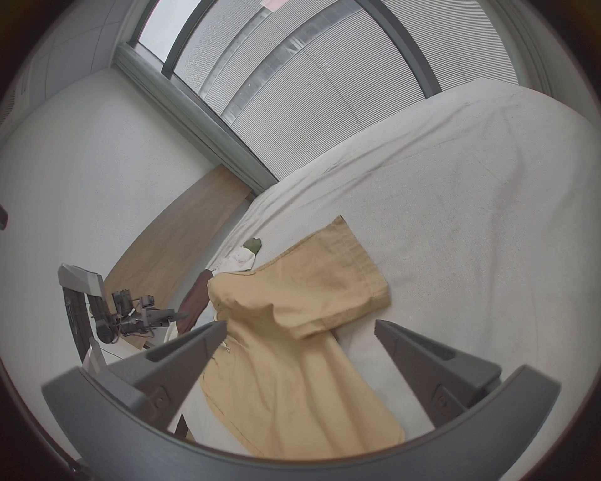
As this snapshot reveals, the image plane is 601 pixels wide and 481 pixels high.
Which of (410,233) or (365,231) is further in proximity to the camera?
(365,231)

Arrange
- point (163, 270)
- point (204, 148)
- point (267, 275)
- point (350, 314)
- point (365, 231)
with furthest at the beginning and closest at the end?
point (204, 148), point (163, 270), point (267, 275), point (365, 231), point (350, 314)

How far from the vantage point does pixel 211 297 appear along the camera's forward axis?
1.254 feet

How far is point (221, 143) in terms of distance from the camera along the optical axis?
43.92 inches

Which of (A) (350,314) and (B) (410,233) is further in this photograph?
(B) (410,233)

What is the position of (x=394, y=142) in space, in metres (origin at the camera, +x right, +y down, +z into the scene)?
(0.319, -0.334, 0.446)

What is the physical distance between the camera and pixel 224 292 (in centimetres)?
34.0

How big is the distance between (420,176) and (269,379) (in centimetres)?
45.4

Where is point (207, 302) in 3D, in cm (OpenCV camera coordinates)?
(-33.5, 22.1, 51.7)

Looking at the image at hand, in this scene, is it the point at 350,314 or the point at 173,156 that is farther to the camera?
the point at 173,156

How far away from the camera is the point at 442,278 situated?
5.78 inches

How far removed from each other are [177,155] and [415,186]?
5.377 ft

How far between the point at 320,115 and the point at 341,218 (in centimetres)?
103.2

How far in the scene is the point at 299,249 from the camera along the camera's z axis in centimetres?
40.2

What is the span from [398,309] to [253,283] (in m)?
0.328

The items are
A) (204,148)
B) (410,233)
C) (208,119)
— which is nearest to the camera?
(410,233)

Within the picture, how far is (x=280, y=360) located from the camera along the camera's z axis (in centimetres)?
21.1

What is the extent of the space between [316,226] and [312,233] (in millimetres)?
28

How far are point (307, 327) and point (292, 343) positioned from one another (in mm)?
56

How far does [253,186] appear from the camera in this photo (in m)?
1.426

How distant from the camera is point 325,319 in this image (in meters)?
0.184

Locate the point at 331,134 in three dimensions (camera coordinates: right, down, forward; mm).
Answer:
(229, -772, 1035)

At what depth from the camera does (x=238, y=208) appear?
4.656ft
